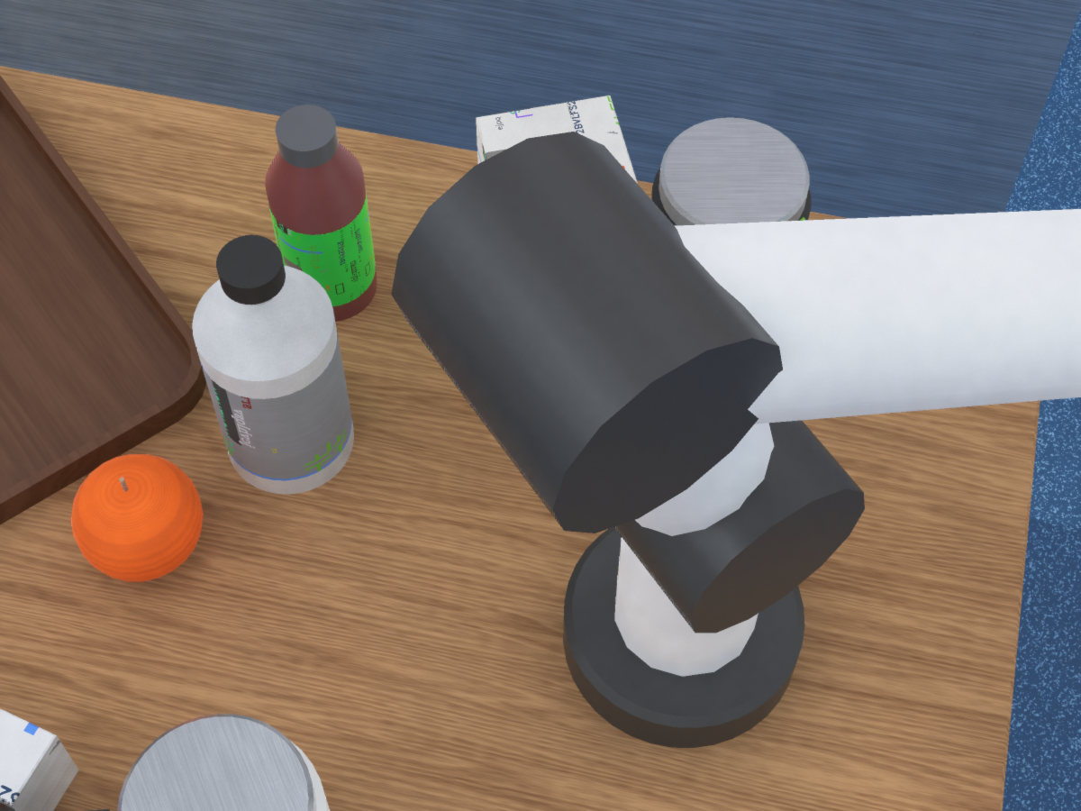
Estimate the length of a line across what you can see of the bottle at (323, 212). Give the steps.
Actual size ~ 5.0 cm
Opposite edges: (272, 222), (366, 204)
Size in pixels = sqrt((366 - 272)**2 + (222 - 204)**2) = 96 px
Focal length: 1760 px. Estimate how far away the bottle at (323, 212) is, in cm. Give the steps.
Distance = focal length * actual size / size in pixels = 1760 * 5.0 / 96 = 91.7 cm
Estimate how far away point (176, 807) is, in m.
0.709
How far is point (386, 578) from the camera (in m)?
0.897
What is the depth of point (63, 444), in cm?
93.3
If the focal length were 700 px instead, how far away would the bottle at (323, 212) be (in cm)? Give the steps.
Distance = focal length * actual size / size in pixels = 700 * 5.0 / 96 = 36.5 cm
